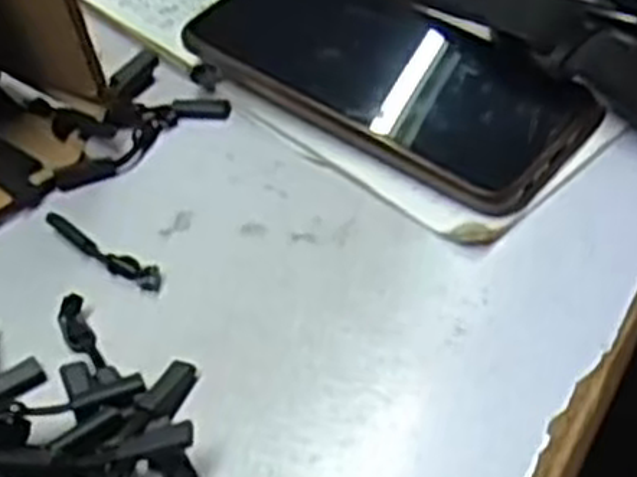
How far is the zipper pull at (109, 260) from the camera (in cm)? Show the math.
Edges: (46, 221), (162, 283)
True span ≈ 4.9 cm
Apparent span = √((162 - 46)² + (283 - 221)²) = 132 px
Focal length ≈ 1030 px
Depth = focal length × true span / apparent span = 1030 × 4.9 / 132 = 38.2 cm
